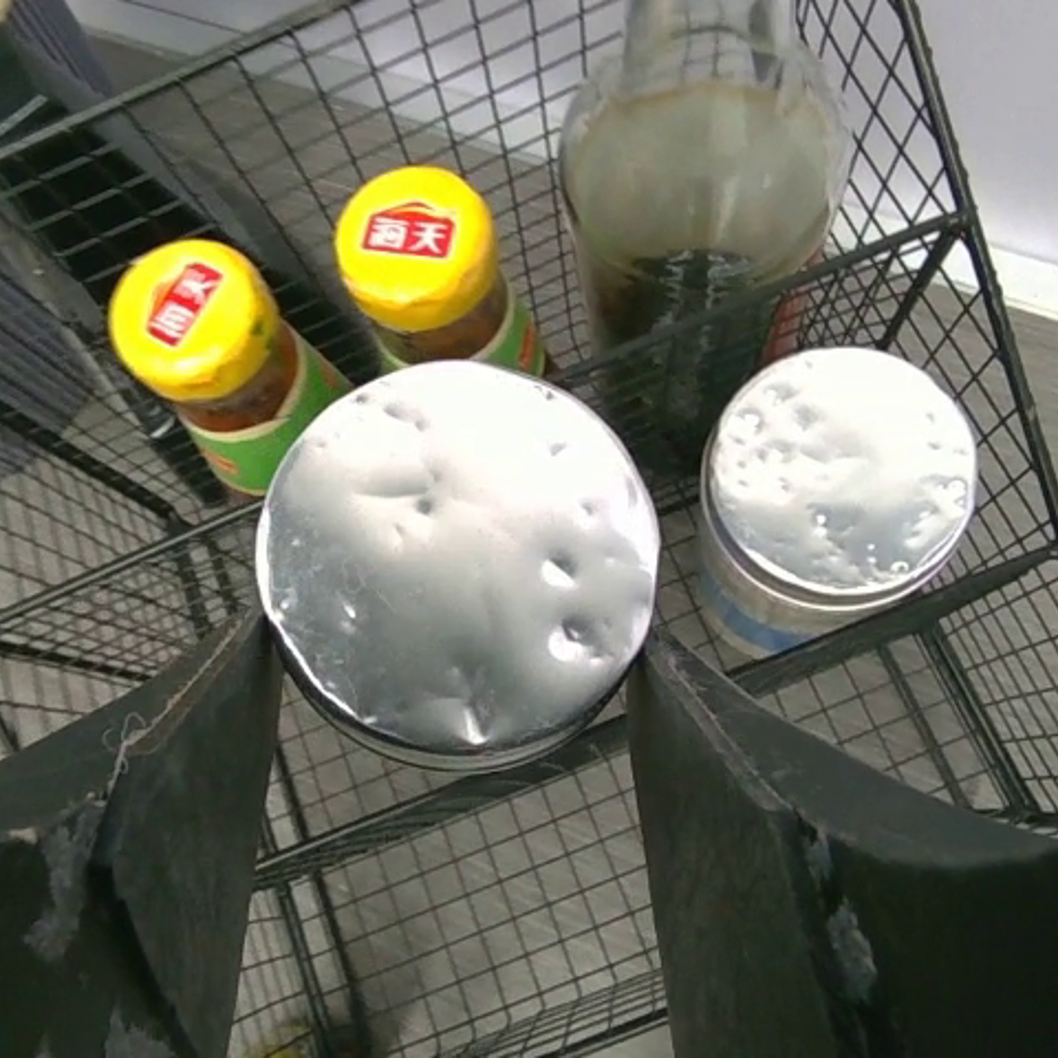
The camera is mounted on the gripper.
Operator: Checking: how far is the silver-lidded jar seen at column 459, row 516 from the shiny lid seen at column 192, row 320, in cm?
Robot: Roughly 9.2 cm.
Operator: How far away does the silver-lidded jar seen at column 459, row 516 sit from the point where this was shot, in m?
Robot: Somewhere near 0.133 m.
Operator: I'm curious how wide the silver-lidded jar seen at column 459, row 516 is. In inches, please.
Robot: Best guess: 2.1 in.
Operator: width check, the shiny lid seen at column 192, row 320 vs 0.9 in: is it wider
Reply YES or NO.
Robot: YES
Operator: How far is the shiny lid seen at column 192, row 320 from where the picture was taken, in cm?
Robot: The shiny lid seen at column 192, row 320 sits about 19.4 cm away.
